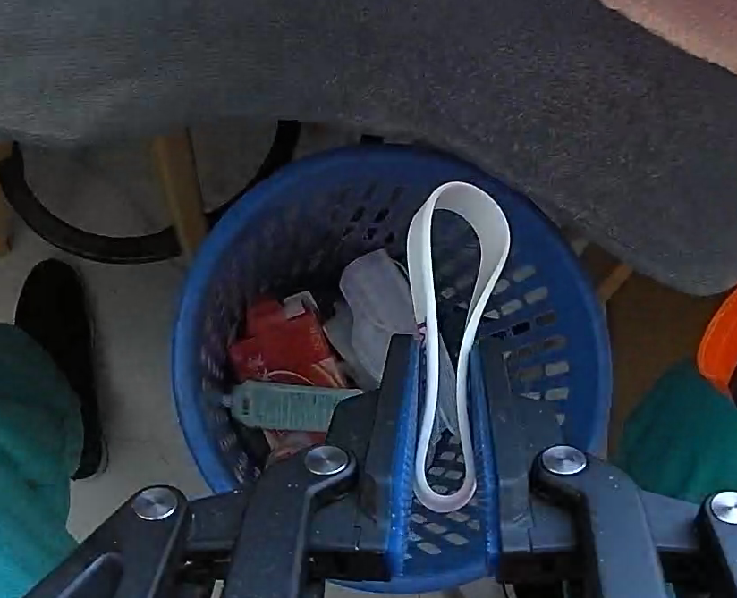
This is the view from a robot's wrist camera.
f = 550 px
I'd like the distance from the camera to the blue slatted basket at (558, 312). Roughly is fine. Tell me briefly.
From the viewpoint of this photo, the blue slatted basket at (558, 312) is 14 inches away.

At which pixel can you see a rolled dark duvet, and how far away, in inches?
There isn't a rolled dark duvet in this view.

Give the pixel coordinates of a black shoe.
(57, 312)

